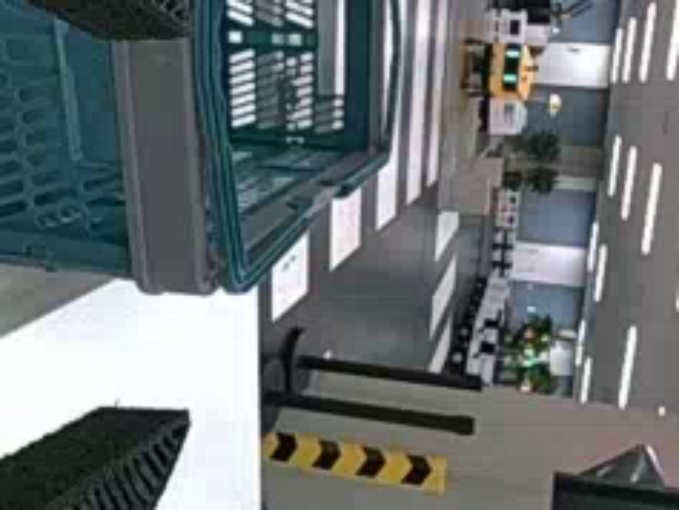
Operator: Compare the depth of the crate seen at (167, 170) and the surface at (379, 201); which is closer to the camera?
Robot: the crate seen at (167, 170)
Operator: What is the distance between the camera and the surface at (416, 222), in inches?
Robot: 218.3 inches
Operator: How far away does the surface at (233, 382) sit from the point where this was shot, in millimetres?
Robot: 665 millimetres
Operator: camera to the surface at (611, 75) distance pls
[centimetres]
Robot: 1037.1 centimetres
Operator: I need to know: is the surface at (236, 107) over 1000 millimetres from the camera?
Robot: no
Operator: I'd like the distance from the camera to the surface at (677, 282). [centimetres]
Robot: 608.5 centimetres
